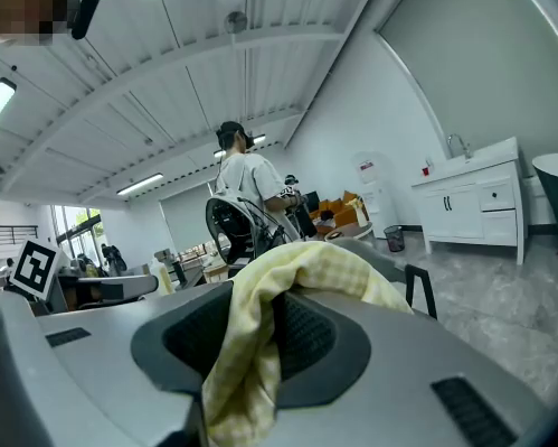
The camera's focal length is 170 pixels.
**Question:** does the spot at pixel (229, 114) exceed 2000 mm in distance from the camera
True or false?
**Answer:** True

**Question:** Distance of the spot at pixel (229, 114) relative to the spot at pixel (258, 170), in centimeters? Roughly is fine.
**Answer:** 247

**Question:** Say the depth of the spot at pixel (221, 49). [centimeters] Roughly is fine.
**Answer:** 108

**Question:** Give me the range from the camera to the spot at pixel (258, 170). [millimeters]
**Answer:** 884

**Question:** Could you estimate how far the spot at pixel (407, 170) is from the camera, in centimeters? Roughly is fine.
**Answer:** 190

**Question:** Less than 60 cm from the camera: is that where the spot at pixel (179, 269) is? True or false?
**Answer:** False

